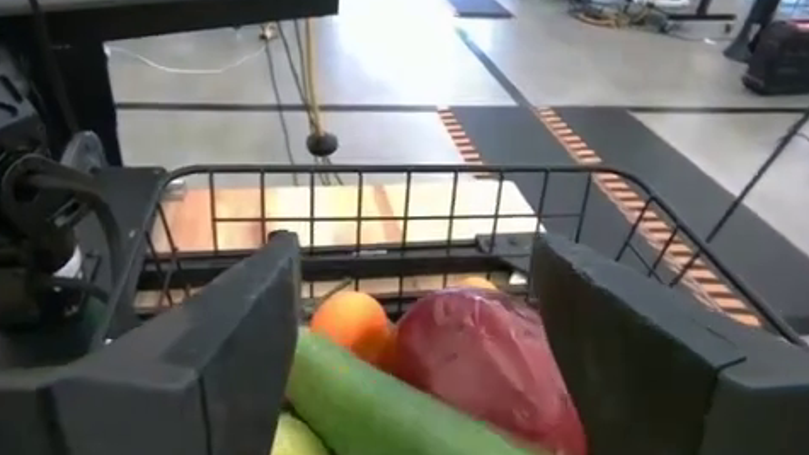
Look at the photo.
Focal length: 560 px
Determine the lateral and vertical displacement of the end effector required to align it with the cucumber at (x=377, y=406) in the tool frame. left 0.9 centimeters, down 10.4 centimeters
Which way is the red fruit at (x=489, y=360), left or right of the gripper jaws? right
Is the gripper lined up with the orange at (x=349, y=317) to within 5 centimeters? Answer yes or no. no
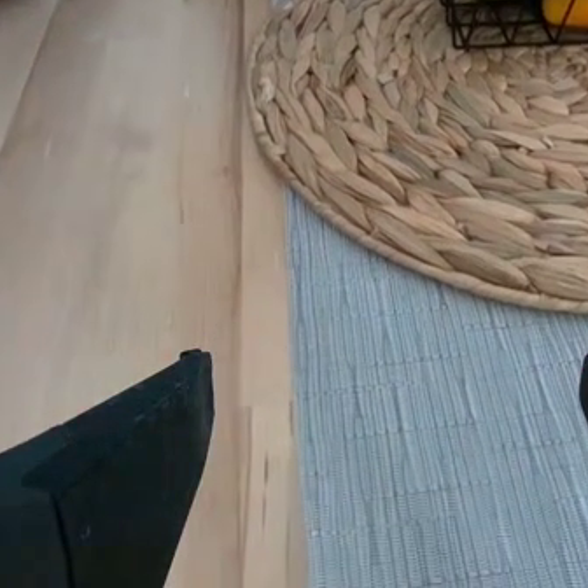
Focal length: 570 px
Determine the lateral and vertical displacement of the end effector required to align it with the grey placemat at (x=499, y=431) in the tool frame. right 4.8 centimeters, down 8.2 centimeters
